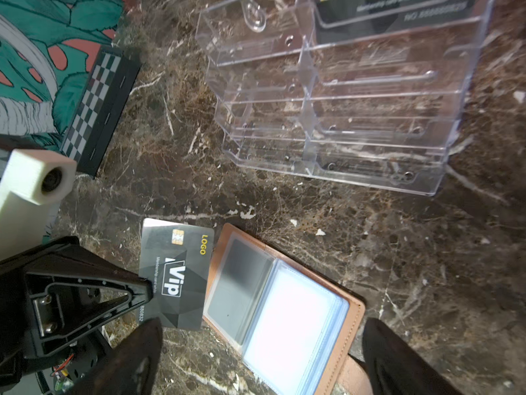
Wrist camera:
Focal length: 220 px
I want to know the distance between the gripper fingertips and the card at (175, 244). Answer in inches. Answer in a sentence.
Answer: Measured from the fingertips, the card at (175, 244) is 4.1 in away.
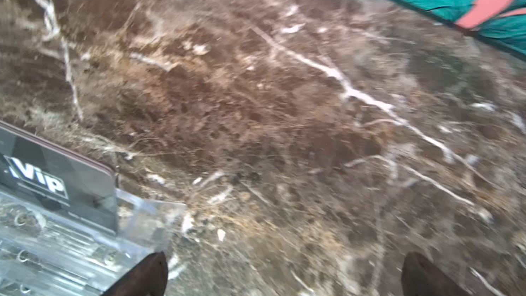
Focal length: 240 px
I want to know the distance between the gripper fingertips and the black credit card. Answer in inches. Answer in a sentence.
Answer: Measured from the fingertips, the black credit card is 6.0 in away.
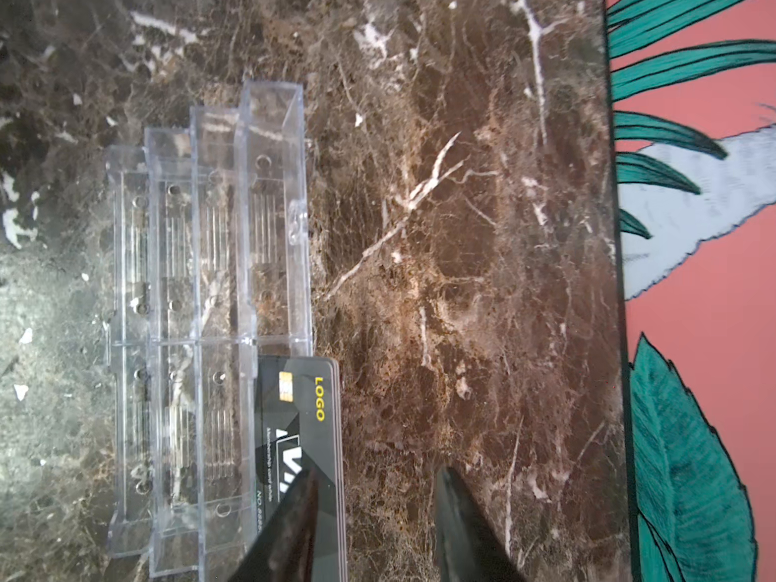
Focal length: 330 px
I want to know the distance between the gripper fingertips and the black credit card. Answer in inches. Answer in a sentence.
Answer: Measured from the fingertips, the black credit card is 2.1 in away.
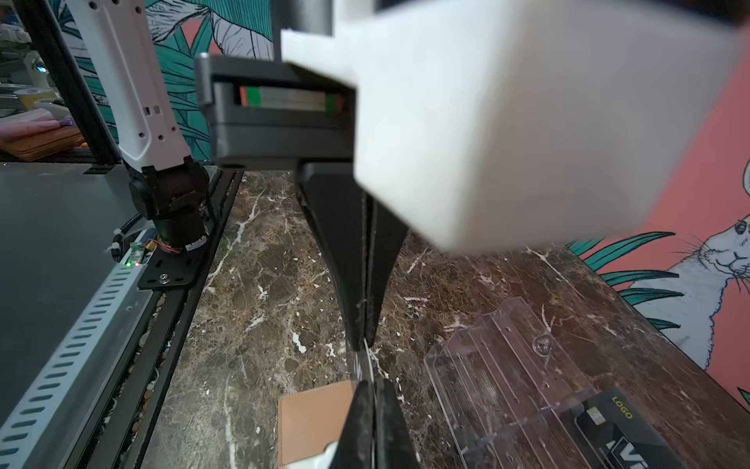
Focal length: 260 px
I want to know the distance between the gripper fingertips and the dark credit card. Answer in inches. Answer in a sentence.
Answer: Measured from the fingertips, the dark credit card is 9.9 in away.
